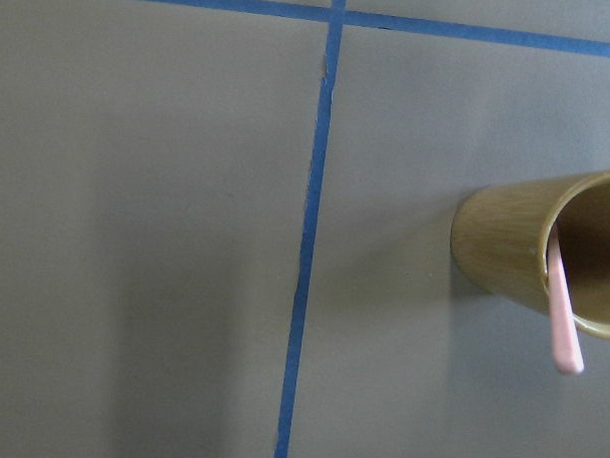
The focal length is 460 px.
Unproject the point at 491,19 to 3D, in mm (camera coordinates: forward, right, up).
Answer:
(339, 136, 153)

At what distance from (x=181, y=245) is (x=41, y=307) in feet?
0.386

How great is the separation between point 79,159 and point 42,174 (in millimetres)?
30

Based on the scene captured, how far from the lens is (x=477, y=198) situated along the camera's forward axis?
1.070 feet

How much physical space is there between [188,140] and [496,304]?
0.261 meters

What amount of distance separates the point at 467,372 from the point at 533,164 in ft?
0.536

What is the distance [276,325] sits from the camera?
13.81 inches

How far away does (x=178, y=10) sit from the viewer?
0.339 meters

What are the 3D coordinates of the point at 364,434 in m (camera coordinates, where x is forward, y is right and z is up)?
(0.355, 0.045, -0.158)

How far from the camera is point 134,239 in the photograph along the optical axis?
1.141 ft

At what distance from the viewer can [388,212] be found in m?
0.346

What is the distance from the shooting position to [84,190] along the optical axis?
1.136 ft

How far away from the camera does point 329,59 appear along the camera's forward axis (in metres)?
0.341

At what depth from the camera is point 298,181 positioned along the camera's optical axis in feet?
1.133

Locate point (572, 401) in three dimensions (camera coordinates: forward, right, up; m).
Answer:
(0.353, 0.204, -0.132)

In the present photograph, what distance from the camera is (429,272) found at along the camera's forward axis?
0.349m

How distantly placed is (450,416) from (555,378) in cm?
8.5

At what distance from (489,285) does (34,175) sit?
0.335 metres
